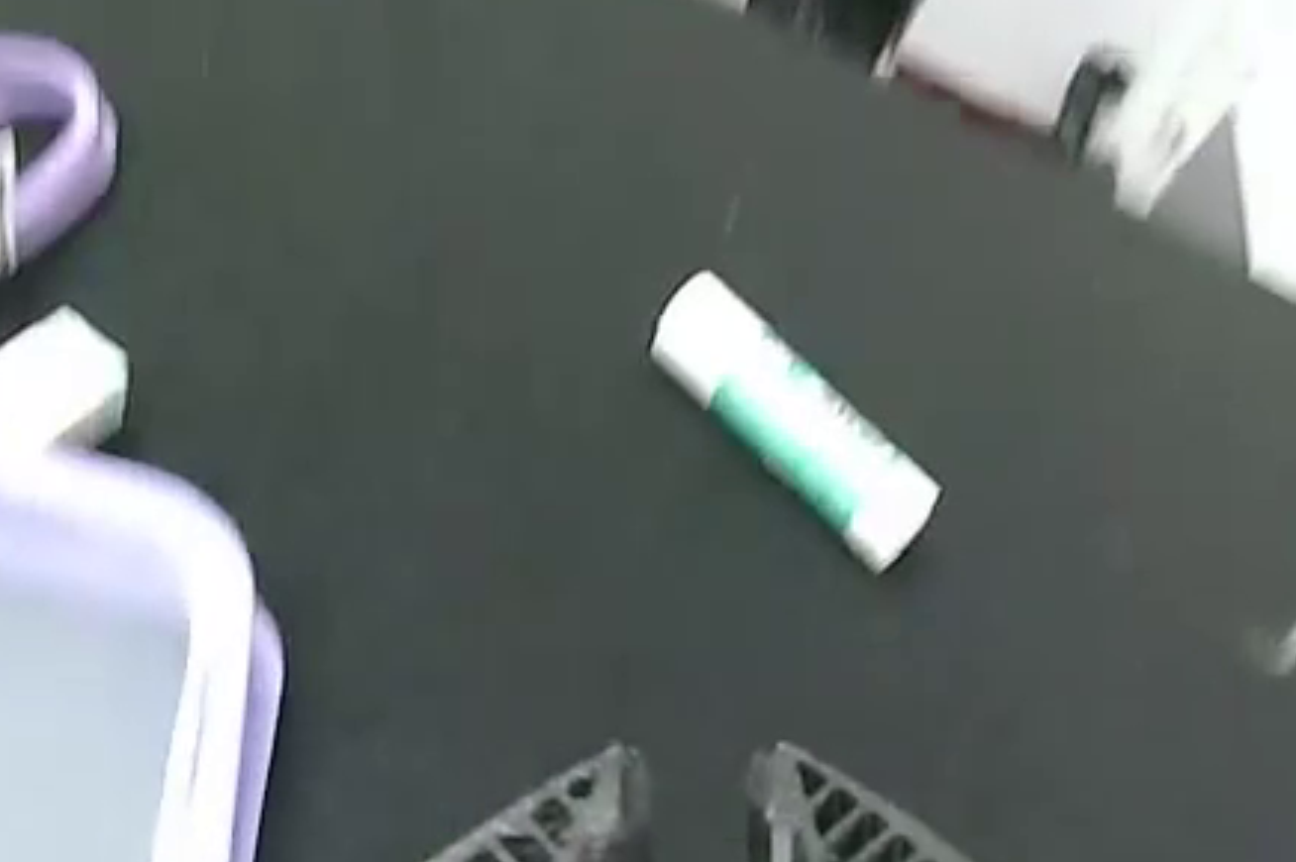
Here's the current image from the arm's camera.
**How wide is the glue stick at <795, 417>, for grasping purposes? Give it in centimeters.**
The glue stick at <795, 417>: about 2.4 cm.

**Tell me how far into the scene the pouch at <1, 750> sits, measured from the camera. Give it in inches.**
Depth: 8.8 in.

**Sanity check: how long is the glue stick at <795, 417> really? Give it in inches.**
3.3 in.

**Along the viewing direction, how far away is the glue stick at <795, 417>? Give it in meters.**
Its depth is about 0.317 m.

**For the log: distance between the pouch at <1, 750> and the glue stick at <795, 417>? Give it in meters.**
Straight line: 0.176 m.

